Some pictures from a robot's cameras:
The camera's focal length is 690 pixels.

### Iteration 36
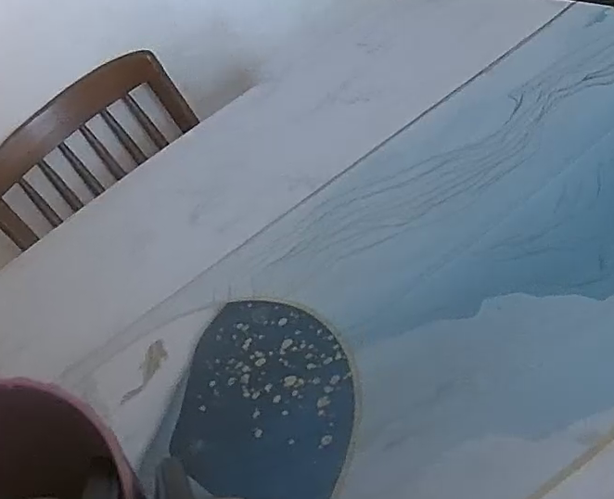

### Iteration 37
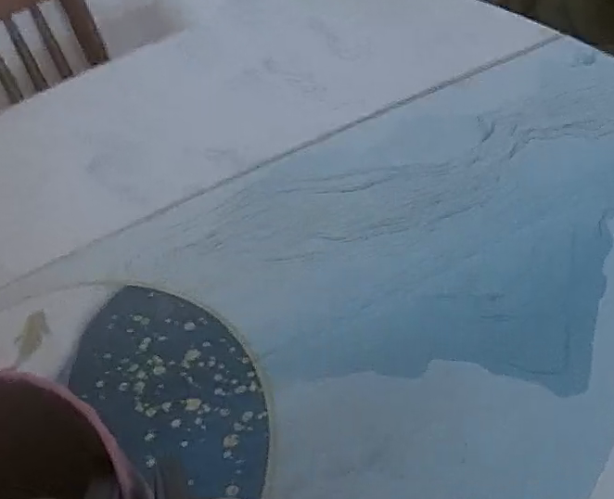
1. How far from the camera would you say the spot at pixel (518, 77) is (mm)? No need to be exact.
426
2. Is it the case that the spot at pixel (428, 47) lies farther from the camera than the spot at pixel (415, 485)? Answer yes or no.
Yes
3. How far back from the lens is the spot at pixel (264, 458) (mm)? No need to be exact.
253
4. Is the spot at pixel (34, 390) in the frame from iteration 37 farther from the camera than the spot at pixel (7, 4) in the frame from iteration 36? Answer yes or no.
No
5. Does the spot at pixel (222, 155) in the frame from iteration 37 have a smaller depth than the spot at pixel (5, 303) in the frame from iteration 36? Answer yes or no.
Yes
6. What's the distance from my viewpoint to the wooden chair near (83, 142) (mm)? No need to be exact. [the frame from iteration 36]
1314
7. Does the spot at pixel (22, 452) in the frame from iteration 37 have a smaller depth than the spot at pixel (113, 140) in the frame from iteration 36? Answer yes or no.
Yes
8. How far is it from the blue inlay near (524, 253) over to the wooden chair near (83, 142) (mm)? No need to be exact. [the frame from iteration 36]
1159
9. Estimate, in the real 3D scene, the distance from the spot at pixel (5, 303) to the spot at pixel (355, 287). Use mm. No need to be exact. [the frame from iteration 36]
409
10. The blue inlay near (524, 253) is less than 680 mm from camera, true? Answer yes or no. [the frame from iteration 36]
Yes
